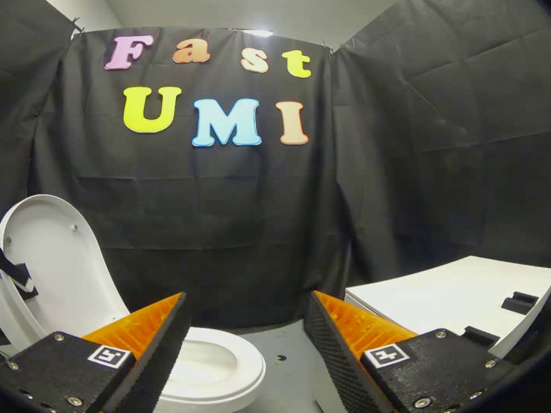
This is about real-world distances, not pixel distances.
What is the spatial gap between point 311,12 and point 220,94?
1407mm

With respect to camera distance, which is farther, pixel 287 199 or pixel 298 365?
pixel 287 199

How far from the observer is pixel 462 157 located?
2.465ft

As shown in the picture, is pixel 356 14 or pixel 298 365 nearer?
pixel 298 365

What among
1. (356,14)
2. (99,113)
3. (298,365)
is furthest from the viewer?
(356,14)

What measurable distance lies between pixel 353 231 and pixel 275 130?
776 millimetres

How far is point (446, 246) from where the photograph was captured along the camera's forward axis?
79.4 centimetres

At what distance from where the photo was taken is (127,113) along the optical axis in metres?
1.166

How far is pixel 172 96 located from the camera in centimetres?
124.9

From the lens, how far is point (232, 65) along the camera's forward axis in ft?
4.445

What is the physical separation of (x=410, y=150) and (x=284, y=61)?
3.682ft

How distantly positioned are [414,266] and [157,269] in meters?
1.201

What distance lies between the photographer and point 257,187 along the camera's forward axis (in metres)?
1.341

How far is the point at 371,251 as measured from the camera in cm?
106.3

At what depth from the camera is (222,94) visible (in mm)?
1328

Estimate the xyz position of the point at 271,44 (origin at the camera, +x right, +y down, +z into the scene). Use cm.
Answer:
(-0.3, -131.9, 145.0)

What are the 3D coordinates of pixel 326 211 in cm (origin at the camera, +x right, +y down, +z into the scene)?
(28.2, 3.4, 137.9)

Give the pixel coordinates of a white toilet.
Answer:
(210, 373)
